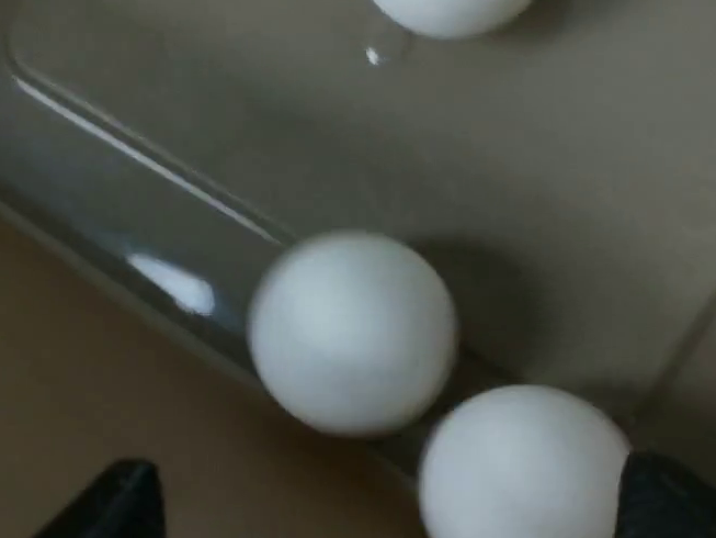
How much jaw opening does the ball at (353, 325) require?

3.9 centimetres

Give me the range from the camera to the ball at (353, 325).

17.8 centimetres

